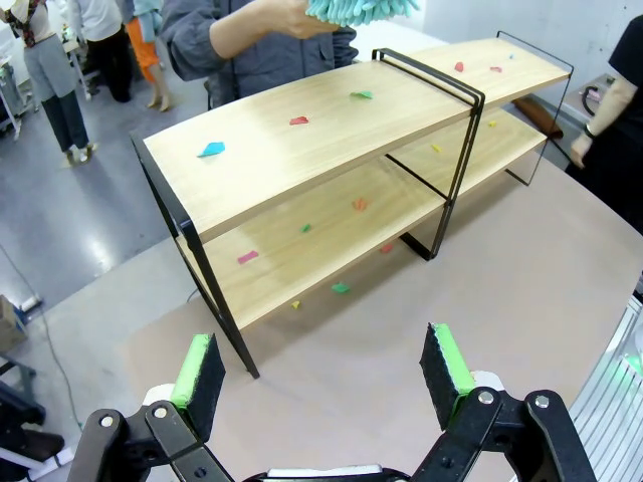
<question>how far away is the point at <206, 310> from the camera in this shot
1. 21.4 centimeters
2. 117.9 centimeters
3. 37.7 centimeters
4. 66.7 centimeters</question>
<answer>4</answer>
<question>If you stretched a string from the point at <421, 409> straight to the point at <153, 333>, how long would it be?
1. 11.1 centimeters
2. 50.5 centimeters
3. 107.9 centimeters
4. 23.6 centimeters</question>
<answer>2</answer>
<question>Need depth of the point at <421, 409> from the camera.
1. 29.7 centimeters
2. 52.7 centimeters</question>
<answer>2</answer>
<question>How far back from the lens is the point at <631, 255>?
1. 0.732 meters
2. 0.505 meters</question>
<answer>1</answer>
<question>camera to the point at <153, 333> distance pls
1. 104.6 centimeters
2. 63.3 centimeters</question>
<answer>2</answer>
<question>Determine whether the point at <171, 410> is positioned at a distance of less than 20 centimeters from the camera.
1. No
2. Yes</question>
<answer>2</answer>
